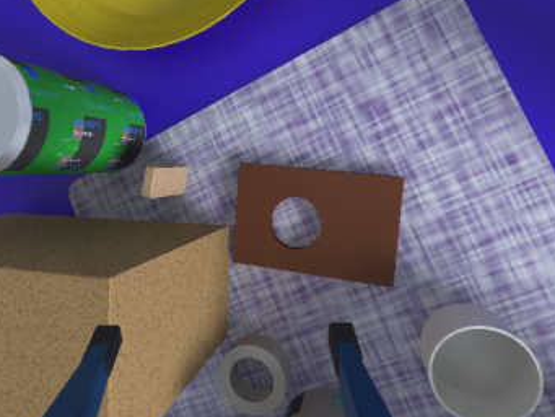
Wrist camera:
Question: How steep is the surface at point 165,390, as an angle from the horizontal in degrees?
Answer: about 90°

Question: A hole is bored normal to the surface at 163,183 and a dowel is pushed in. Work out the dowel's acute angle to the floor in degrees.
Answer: about 0°

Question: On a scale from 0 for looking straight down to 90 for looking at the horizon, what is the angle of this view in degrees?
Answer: about 13°

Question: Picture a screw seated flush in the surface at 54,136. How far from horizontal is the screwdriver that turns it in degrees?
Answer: about 0°

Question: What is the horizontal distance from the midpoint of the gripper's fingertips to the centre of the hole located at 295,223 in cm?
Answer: about 1.7 cm

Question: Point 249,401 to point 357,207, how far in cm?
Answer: about 15.6 cm

